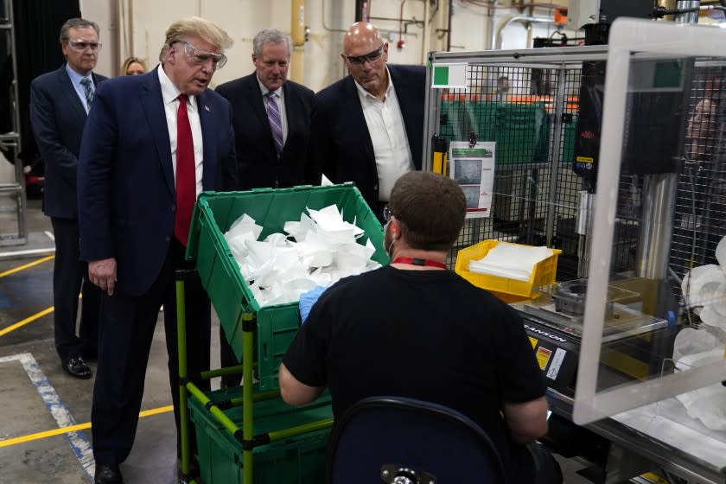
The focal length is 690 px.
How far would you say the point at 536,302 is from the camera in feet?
6.47

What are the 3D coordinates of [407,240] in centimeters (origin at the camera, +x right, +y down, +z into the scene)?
(9, 0, 146)

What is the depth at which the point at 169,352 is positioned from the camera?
265 centimetres

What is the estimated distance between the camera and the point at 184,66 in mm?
2312

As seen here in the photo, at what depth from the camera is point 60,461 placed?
109 inches

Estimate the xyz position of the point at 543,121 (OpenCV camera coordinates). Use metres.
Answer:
(0.66, -0.44, 2.54)

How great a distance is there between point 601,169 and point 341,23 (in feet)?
28.0

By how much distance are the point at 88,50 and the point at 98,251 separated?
5.49 ft

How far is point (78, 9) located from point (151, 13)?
1.28 metres

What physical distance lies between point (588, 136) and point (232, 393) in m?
1.42

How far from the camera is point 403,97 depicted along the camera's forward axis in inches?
118

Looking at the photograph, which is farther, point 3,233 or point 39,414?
point 3,233

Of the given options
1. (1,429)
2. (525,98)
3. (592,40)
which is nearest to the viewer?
(592,40)

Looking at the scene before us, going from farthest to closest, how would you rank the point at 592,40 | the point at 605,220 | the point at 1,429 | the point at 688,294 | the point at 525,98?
the point at 1,429 > the point at 525,98 > the point at 592,40 > the point at 688,294 > the point at 605,220

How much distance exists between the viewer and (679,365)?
1.52 m

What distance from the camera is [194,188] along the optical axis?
2.43 m

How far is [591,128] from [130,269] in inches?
61.7

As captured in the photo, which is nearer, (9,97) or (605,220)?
(605,220)

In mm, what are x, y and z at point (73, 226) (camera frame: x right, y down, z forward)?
(-1460, -76, 3482)

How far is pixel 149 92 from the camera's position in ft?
7.68

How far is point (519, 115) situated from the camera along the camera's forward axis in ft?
8.13

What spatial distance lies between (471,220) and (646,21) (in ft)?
4.35

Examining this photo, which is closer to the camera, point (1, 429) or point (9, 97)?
point (1, 429)
